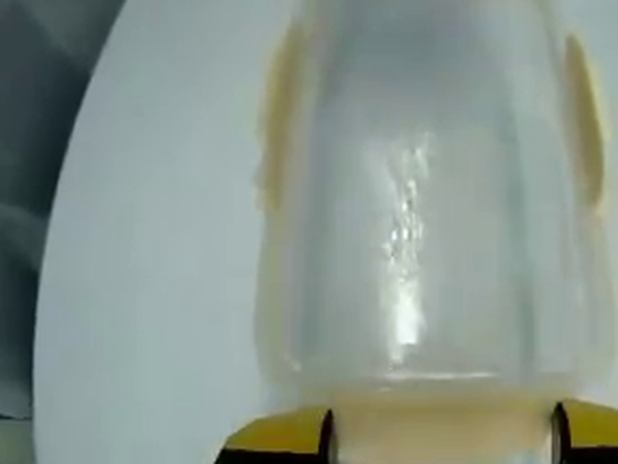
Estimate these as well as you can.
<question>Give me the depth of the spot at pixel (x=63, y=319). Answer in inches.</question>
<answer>~9.4 inches</answer>
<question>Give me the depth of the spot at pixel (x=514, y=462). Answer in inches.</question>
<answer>~7.0 inches</answer>
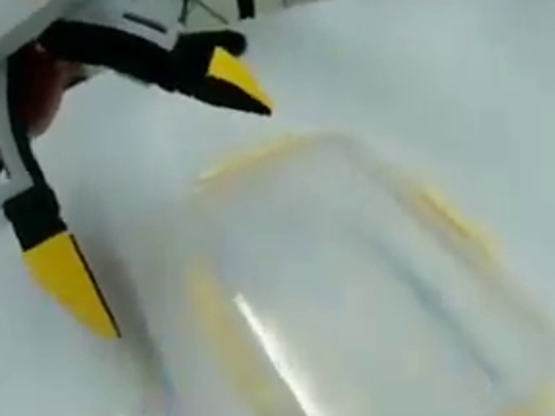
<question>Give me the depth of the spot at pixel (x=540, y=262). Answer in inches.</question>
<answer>~8.7 inches</answer>
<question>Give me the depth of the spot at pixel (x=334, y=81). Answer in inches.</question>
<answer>~15.7 inches</answer>
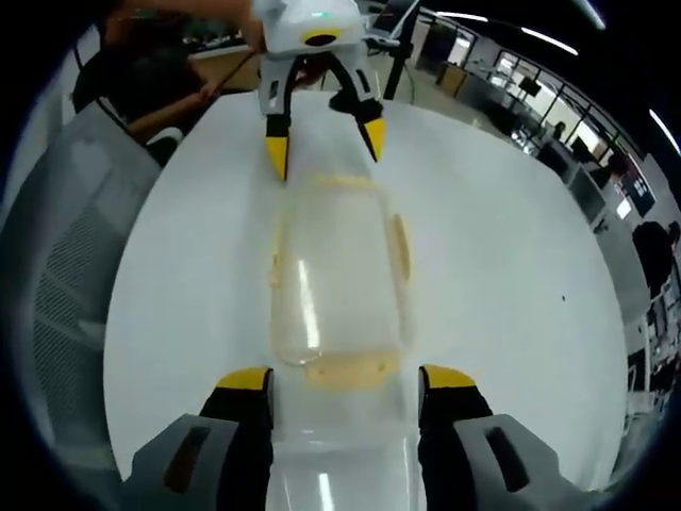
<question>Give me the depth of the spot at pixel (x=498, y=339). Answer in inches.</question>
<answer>~7.1 inches</answer>
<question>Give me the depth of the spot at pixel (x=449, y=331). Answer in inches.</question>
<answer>~7.0 inches</answer>
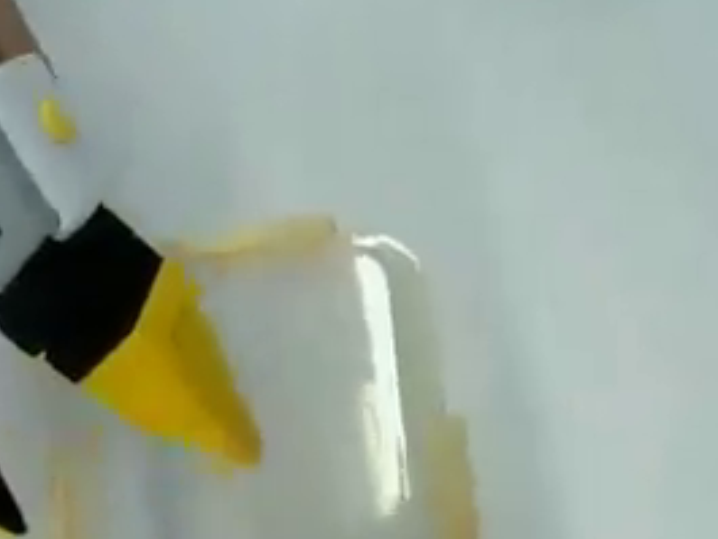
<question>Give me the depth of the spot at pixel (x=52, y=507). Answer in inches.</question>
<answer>~8.1 inches</answer>
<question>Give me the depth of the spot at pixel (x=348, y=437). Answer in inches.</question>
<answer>~8.2 inches</answer>
